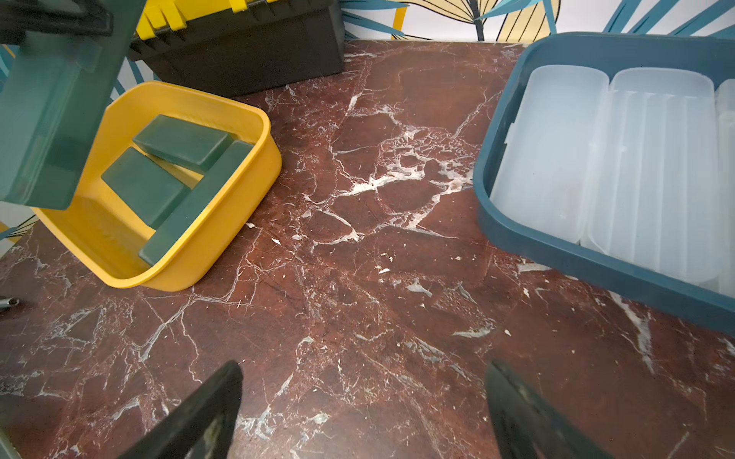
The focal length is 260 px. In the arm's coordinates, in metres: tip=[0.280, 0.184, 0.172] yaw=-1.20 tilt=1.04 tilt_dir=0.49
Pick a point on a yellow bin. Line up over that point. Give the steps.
Yellow bin: pixel (201, 246)
Where the gripper would land: (396, 389)
Gap right in the image ≈ -0.203 m
Gap up in the image ≈ 0.125 m
Image right, in the arm's axes = (cos(yaw), sin(yaw)) = (cos(-1.20), sin(-1.20)) = (0.362, -0.932)
Image up, in the arm's axes = (-sin(yaw), cos(yaw)) = (0.932, 0.362)
Move = gap right * image right + gap up * image up = -0.203 * (0.362, -0.932) + 0.125 * (0.932, 0.362) = (0.043, 0.234) m
Goal = tip + move = (0.280, 0.184) + (0.043, 0.234) = (0.323, 0.418) m
Distance to move = sqrt(0.043^2 + 0.234^2) = 0.238 m
Lined up before the move (within 0.02 m)? 0.238 >= 0.02, so no
